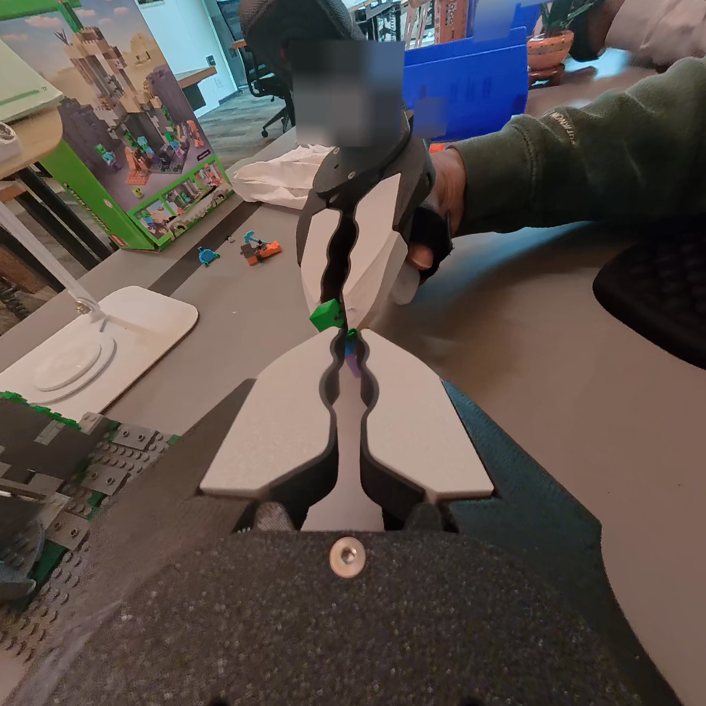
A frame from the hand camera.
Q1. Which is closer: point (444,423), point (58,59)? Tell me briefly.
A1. Point (444,423) is in front.

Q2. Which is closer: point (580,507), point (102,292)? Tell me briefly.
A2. Point (580,507) is in front.

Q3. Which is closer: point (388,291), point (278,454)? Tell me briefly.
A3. Point (278,454) is in front.

